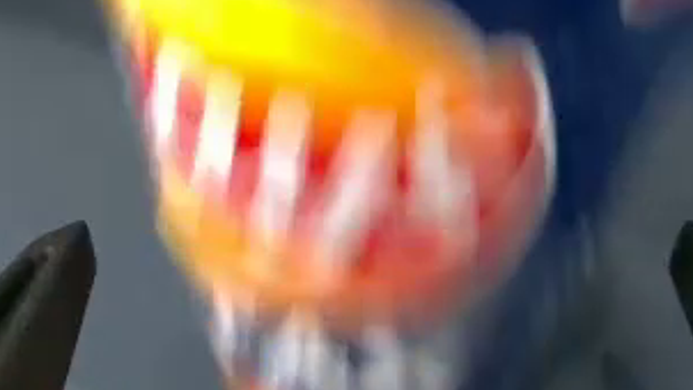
What depth would a depth sensor at the camera report for point [586, 338]? Tell me briefly.
The depth of point [586, 338] is 24.7 centimeters.
How far is point [26, 365] from me, looking through this camera? Tell me briefly.
The camera sees point [26, 365] at a depth of 9.4 centimeters.
Which is the closer of the two, point [74, 283] or point [83, 49]? Use a full sentence.
The nearer to the camera, of point [74, 283] and point [83, 49], is point [74, 283].
Depth of point [680, 125] from the viewer? Tell me briefly.
Point [680, 125] sits 31.5 centimeters from the camera.
What's the camera depth reading for point [623, 232]? Tell me briefly.
The photo places point [623, 232] at a depth of 27.7 centimeters.
